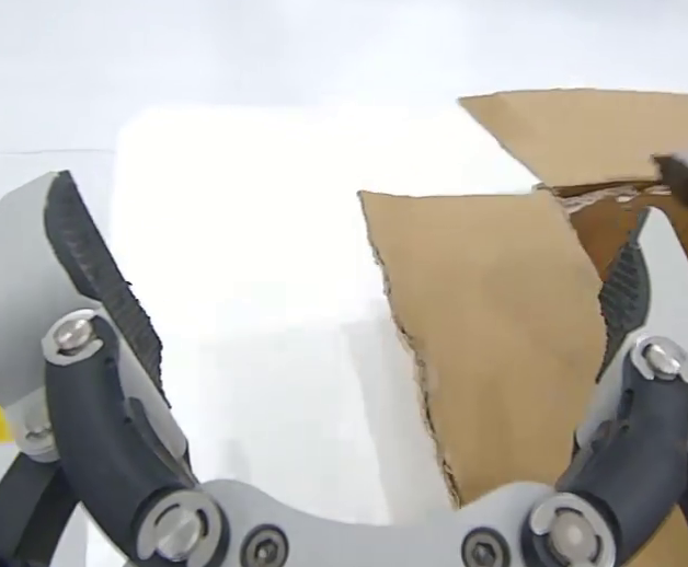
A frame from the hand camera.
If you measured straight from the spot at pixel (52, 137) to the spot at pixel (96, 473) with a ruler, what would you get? About 1.478 metres
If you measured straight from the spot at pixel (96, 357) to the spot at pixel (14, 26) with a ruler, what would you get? About 1.878 metres
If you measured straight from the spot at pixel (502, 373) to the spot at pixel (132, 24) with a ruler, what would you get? About 1.784 metres
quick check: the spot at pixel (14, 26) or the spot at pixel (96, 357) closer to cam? The spot at pixel (96, 357)
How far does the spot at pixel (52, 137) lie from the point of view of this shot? About 1.310 metres
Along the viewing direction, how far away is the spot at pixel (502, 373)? About 0.223 metres
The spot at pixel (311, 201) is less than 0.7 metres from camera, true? Yes
